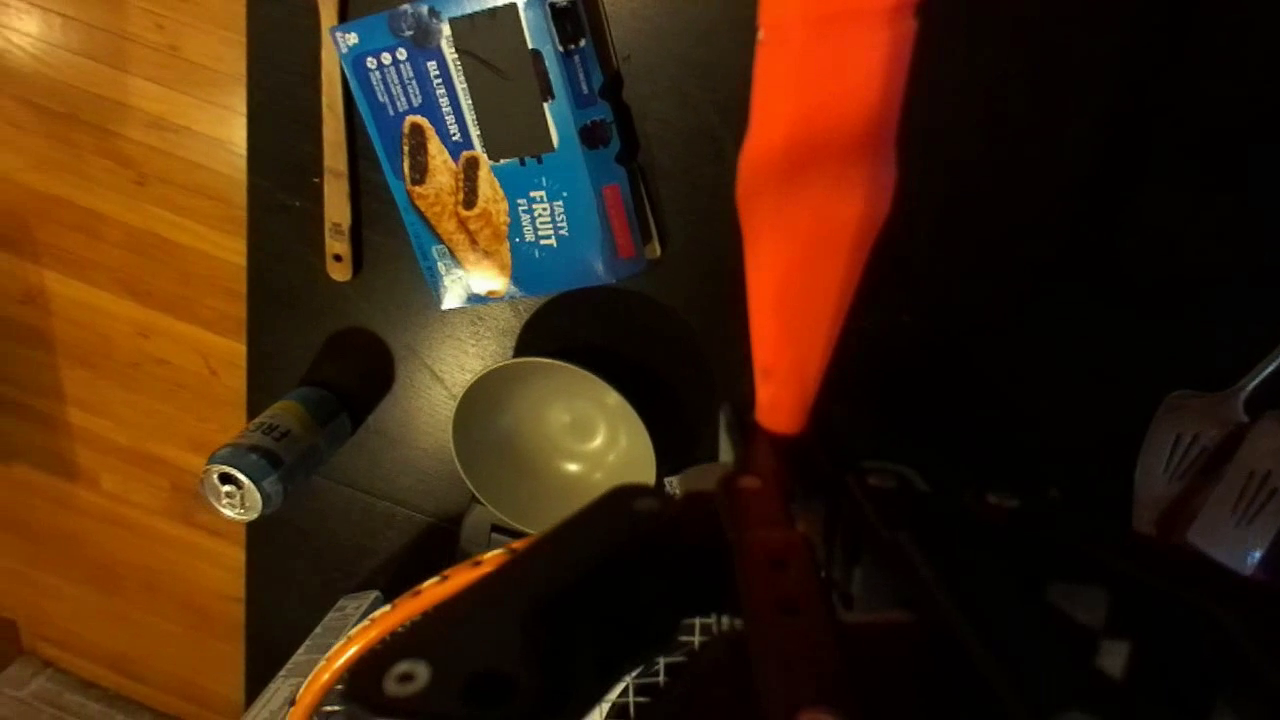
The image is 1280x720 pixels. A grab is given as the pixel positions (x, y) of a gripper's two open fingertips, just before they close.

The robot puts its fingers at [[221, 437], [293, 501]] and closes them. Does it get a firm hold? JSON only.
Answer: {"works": true}

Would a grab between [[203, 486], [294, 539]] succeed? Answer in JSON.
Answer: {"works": false, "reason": "misses"}

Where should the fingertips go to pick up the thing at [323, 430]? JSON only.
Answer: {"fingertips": [[217, 433], [297, 505]]}

